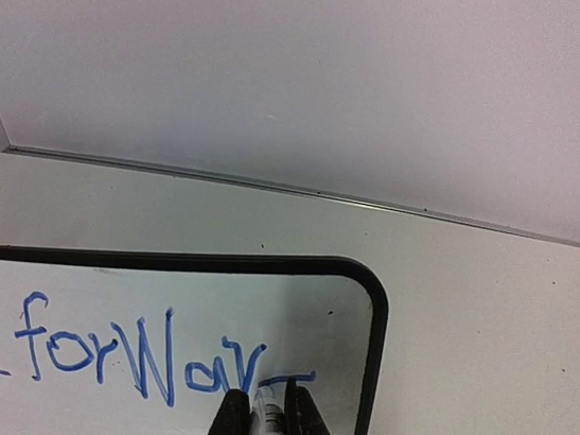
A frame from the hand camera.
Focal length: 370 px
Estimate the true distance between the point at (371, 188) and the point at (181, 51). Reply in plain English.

It comes to 31.6 cm.

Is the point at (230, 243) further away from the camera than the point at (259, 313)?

yep

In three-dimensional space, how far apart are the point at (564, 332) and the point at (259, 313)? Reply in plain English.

About 39.4 cm, straight-line.

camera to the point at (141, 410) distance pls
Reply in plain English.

13.7 cm.

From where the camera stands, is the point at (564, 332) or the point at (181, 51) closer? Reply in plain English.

I'd say the point at (564, 332).

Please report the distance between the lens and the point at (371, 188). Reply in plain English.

It's 49.9 cm away.

